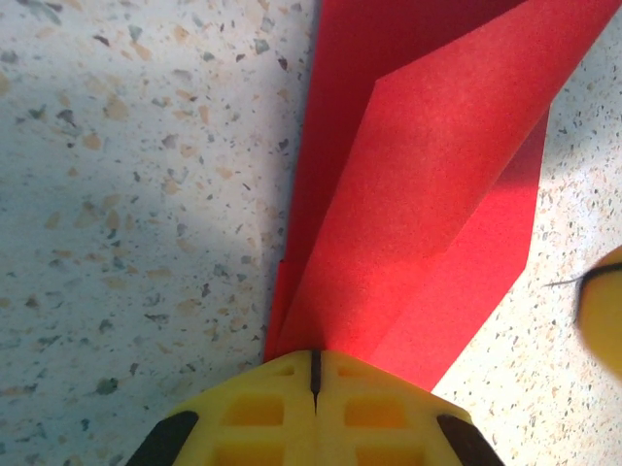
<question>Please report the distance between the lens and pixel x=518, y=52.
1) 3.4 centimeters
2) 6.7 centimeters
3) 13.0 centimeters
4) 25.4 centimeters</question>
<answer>2</answer>
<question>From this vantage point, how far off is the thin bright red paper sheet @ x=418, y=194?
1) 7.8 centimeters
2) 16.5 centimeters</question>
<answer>1</answer>
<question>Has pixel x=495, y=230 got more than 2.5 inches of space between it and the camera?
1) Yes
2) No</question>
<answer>1</answer>
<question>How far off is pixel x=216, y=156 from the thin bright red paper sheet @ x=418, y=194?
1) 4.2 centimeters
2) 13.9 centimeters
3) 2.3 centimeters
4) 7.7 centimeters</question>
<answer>1</answer>
